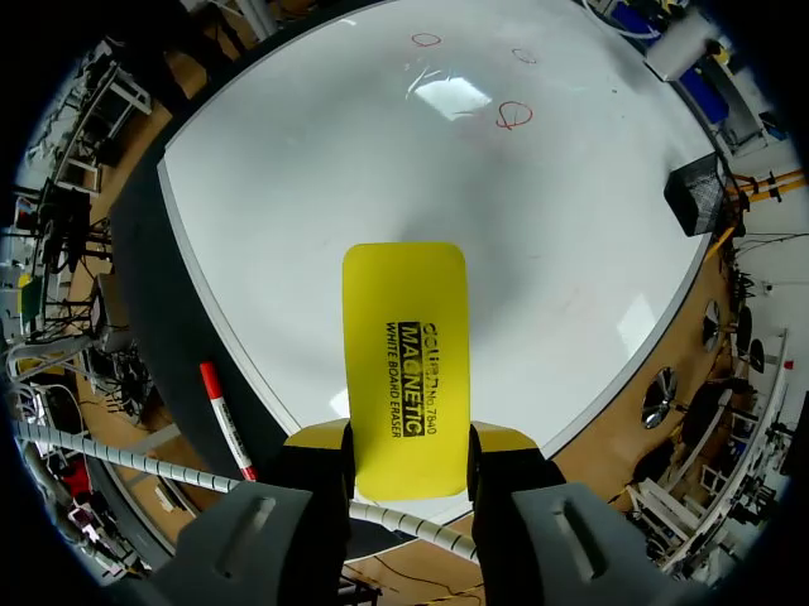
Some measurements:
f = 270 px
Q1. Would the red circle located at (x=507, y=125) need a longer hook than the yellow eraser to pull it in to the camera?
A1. yes

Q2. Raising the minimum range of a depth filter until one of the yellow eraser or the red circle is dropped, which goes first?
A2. the yellow eraser

